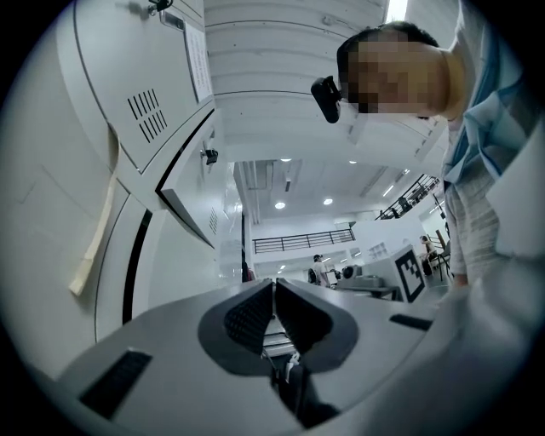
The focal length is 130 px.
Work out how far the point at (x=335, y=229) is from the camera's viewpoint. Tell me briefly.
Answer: 6.19 m.
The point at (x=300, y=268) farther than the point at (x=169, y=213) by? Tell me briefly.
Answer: The point at (x=300, y=268) sits 5.43 m further back.
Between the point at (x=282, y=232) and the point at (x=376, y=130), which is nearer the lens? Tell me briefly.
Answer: The closer one is the point at (x=376, y=130).
